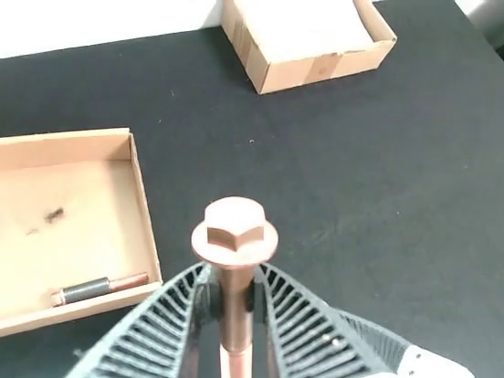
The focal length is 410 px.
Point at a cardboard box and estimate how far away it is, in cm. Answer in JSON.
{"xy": [68, 216], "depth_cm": 37.8}
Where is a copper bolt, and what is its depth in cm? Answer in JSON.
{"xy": [236, 239], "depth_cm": 10.9}
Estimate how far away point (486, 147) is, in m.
0.557
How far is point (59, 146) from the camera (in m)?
0.367
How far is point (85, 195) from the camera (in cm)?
39.1
